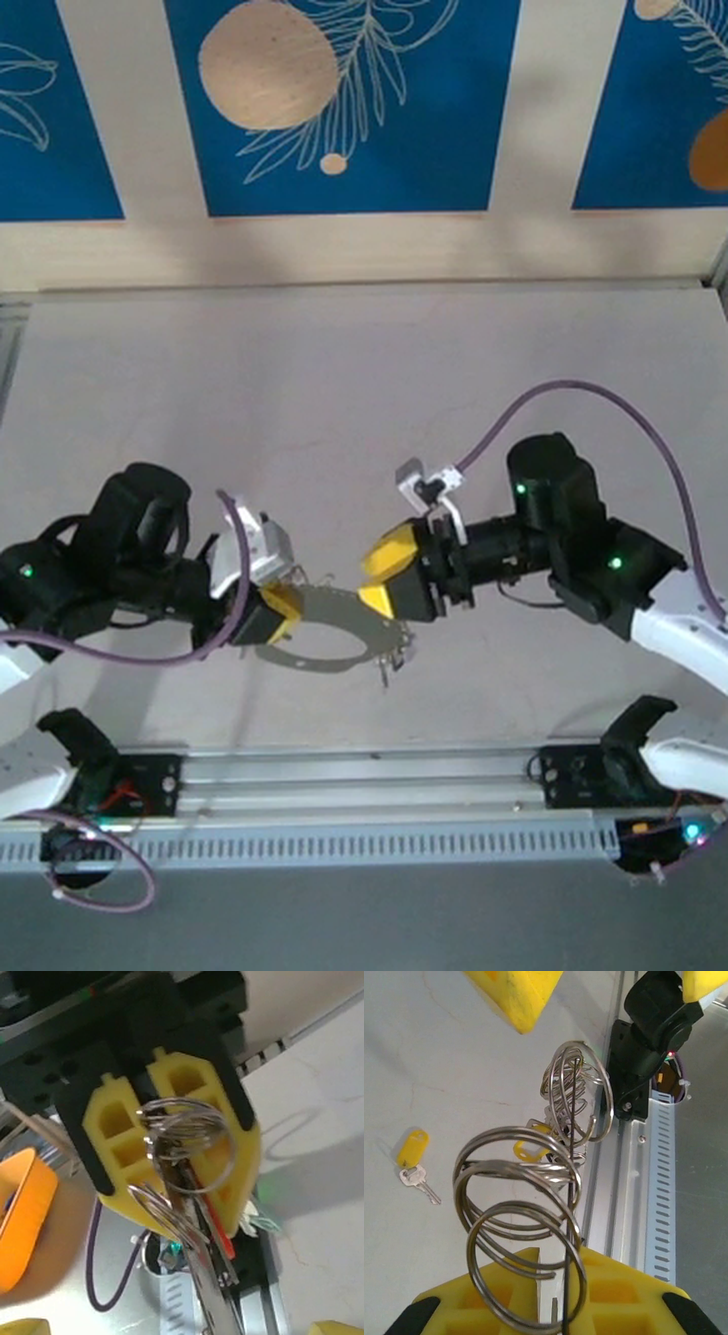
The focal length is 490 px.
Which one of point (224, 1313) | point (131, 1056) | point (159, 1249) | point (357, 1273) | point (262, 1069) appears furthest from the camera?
point (262, 1069)

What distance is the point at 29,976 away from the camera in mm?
117

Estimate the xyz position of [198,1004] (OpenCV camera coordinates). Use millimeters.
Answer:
(6, -55, 185)

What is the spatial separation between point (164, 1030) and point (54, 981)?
39 mm

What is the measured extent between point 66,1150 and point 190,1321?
44.5 cm

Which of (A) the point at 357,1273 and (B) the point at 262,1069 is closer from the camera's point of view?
(A) the point at 357,1273

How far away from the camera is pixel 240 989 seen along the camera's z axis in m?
0.185

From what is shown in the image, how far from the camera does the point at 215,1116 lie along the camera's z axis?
0.134 meters

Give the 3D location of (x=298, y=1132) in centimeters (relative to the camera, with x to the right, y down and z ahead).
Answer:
(12.1, -2.1, 51.8)

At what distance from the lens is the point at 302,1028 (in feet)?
2.204

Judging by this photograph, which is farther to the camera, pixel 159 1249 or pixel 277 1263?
pixel 159 1249

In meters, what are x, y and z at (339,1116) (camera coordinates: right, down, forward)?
(0.157, -0.036, 0.495)

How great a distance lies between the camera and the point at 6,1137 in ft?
3.480

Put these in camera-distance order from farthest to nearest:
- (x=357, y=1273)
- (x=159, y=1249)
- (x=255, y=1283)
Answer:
1. (x=159, y=1249)
2. (x=255, y=1283)
3. (x=357, y=1273)

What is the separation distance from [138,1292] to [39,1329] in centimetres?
45.2

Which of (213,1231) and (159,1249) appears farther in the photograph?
(159,1249)

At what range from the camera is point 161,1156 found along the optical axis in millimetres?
140

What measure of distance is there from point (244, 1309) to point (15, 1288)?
39.6 centimetres

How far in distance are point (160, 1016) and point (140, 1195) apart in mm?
58

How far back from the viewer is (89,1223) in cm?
66.8

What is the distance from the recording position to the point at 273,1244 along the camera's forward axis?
0.445m

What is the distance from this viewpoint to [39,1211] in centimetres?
73.6

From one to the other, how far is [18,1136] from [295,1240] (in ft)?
2.513
